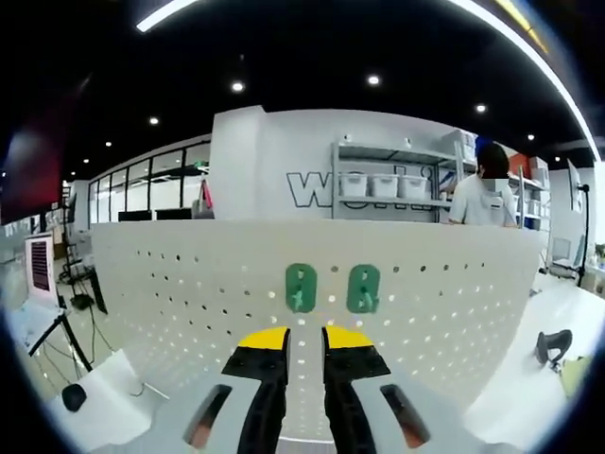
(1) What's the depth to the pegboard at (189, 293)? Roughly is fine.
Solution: 18 centimeters.
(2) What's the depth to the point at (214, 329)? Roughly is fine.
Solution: 18 centimeters.
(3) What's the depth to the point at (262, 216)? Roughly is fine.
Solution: 260 centimeters.
